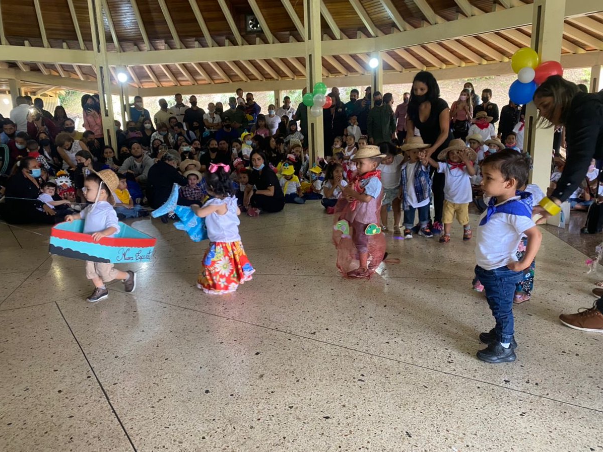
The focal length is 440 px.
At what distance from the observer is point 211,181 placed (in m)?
3.41

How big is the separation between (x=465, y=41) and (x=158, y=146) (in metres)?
8.71

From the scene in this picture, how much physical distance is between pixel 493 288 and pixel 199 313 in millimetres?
2028

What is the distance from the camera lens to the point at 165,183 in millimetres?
6842

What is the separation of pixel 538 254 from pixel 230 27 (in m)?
10.7

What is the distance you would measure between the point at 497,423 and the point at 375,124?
7635 mm

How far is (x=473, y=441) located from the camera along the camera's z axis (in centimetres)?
189

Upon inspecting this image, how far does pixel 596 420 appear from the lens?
1.99 m

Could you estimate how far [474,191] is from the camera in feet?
22.9

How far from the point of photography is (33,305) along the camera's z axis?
138 inches

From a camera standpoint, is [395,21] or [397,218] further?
[395,21]

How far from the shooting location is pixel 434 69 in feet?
43.5

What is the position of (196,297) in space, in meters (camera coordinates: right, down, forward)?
(-0.86, 0.59, 3.56)

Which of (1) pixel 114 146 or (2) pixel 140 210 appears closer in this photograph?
(2) pixel 140 210

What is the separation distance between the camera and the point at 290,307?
3.29m

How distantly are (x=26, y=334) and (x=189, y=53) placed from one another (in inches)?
386

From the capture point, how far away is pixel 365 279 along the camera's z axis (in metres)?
3.81

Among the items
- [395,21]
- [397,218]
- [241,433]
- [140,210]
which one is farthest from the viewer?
[395,21]

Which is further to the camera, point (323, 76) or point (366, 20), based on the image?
point (323, 76)

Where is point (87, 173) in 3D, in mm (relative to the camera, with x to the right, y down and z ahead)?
(-1764, -430, 3595)

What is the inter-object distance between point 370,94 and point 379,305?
8.17 meters

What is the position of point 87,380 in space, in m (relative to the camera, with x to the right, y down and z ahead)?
(-1.19, 0.86, 2.43)

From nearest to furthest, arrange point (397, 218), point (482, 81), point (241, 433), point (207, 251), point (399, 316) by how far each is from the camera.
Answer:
point (241, 433) < point (399, 316) < point (207, 251) < point (397, 218) < point (482, 81)
